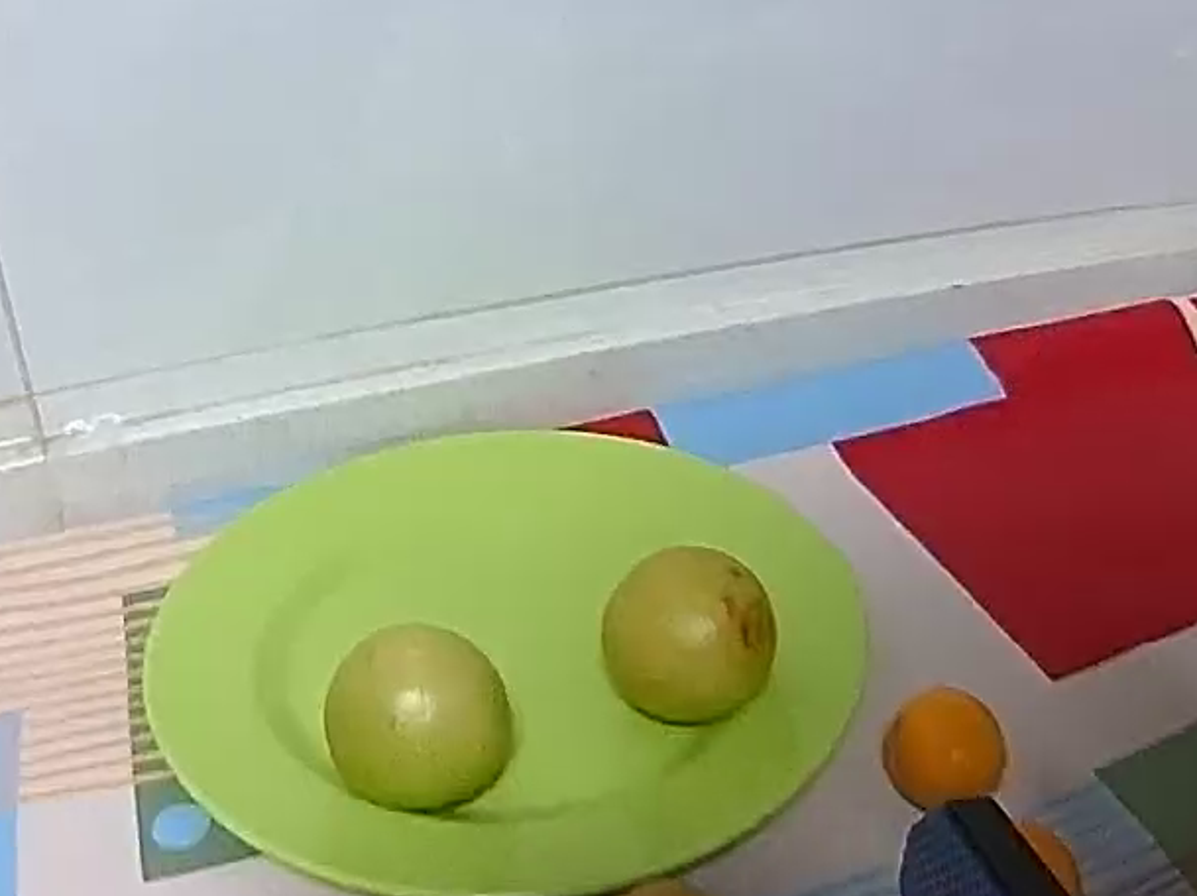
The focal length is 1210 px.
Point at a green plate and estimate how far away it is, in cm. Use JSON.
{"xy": [502, 539], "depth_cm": 42.2}
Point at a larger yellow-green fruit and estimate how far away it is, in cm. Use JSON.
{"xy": [415, 708], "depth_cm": 30.8}
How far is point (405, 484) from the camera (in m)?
0.445
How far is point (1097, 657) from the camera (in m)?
0.349
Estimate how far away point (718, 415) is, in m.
0.480
